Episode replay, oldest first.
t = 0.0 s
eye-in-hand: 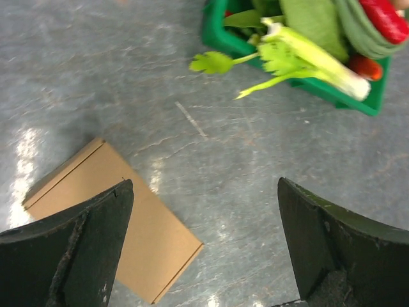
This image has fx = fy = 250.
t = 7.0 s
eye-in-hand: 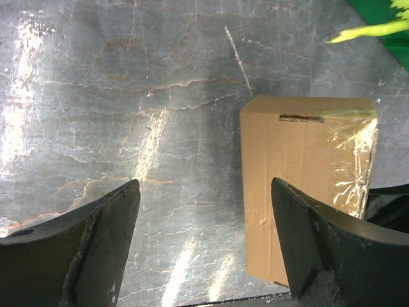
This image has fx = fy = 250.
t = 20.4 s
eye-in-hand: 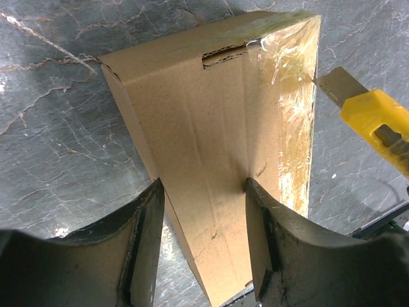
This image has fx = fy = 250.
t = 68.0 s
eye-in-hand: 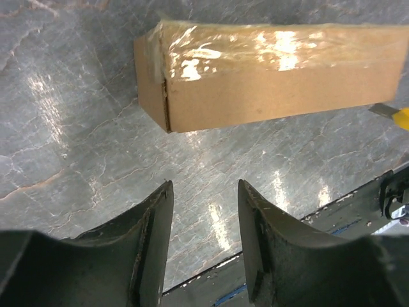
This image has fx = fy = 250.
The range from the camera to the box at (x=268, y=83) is 5.5 inches.
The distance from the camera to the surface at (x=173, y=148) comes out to 9.2 inches.
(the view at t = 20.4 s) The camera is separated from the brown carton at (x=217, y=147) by 4.7 inches.
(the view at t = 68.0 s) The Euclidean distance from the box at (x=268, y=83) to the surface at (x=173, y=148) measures 4.7 inches.
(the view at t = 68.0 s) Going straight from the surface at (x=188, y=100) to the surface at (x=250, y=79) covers 1.4 inches.
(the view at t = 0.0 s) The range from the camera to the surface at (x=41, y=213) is 9.0 inches.
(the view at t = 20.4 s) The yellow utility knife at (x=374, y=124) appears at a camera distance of 4.2 inches.
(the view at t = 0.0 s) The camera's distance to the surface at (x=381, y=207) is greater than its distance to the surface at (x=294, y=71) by 11.9 inches.
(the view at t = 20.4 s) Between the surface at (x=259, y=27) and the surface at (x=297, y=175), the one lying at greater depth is the surface at (x=297, y=175).
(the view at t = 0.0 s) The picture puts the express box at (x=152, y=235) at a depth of 11.1 inches.
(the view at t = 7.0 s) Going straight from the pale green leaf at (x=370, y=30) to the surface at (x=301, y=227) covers 6.2 inches.
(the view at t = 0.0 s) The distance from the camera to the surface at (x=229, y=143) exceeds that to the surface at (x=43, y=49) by 4.9 inches.
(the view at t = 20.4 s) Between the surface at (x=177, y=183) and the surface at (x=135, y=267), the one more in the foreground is the surface at (x=135, y=267).
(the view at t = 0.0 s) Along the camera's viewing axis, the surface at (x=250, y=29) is 12.4 inches out.
